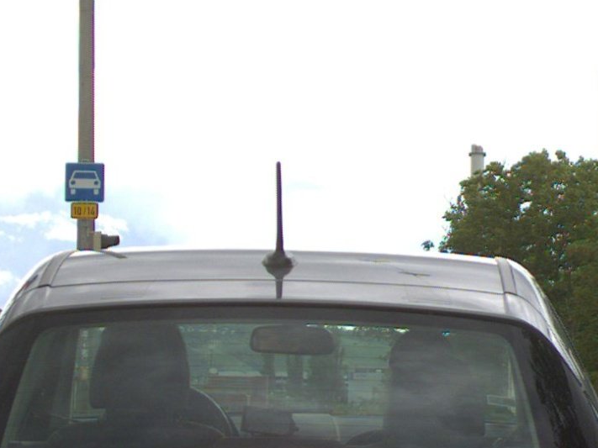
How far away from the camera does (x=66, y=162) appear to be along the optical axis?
44186 millimetres

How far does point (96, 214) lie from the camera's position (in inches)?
1724

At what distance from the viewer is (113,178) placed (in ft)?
145

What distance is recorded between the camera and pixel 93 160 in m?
44.2

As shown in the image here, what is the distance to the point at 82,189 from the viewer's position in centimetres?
4402
